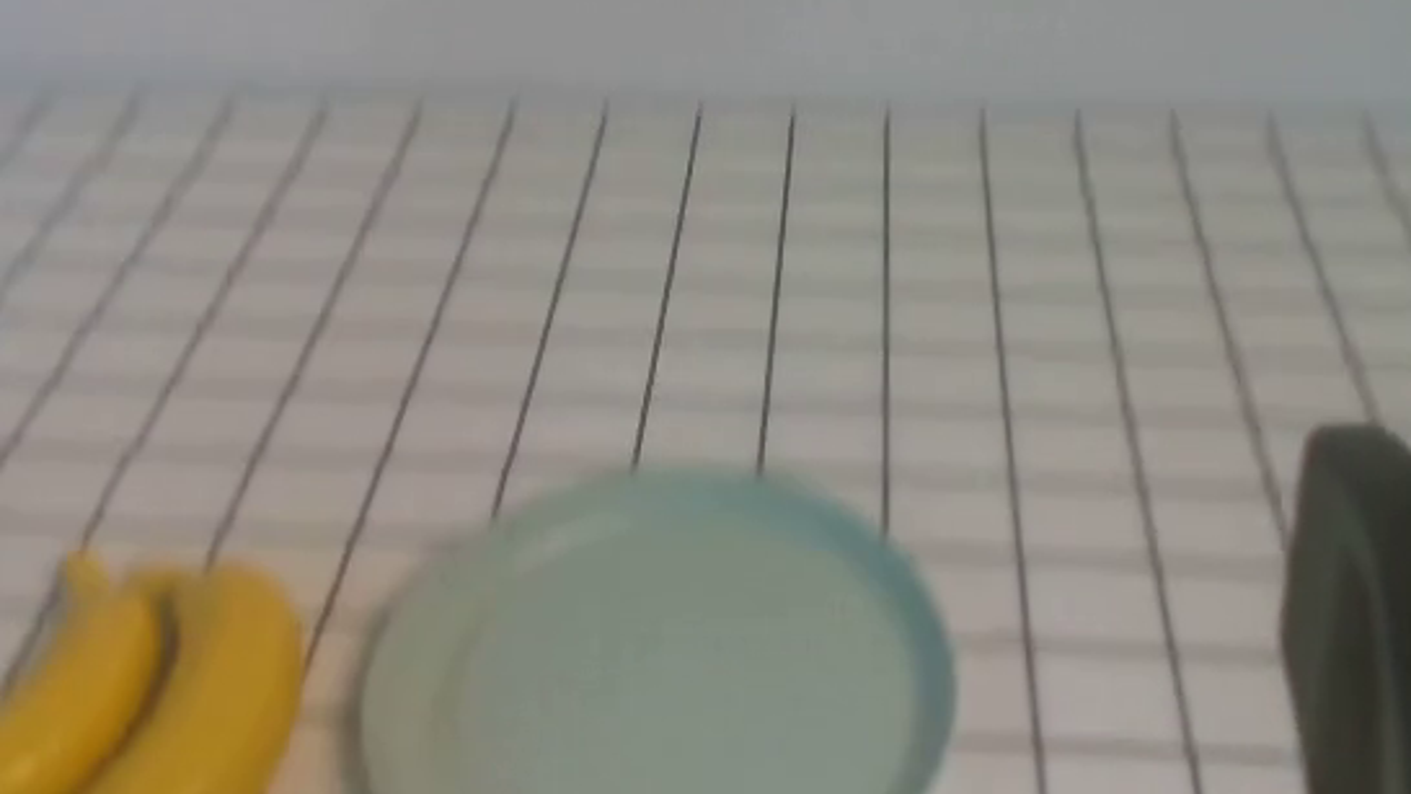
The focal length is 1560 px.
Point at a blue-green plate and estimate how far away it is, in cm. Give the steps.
Location: (660, 671)
Edges: (365, 654), (952, 654)
Size in pixels = 952 - 365 = 587 px
Actual size ≈ 18.6 cm
Distance from the camera = focal length × actual size / size in pixels = 1560 × 18.6 / 587 = 49.4 cm
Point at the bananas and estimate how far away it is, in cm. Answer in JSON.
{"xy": [220, 697], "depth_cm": 46.8}
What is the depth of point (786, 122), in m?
0.78
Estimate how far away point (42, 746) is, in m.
0.46
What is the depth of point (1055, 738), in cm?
49.7
